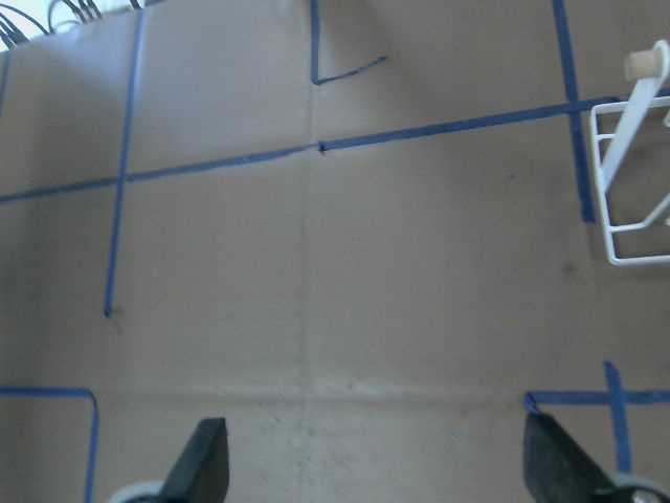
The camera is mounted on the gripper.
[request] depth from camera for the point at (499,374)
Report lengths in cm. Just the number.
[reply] 39.1
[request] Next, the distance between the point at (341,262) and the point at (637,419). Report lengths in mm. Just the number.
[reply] 266
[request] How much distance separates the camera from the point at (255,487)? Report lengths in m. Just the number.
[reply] 0.435
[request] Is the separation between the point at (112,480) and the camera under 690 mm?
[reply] yes
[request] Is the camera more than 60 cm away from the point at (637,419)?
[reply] no
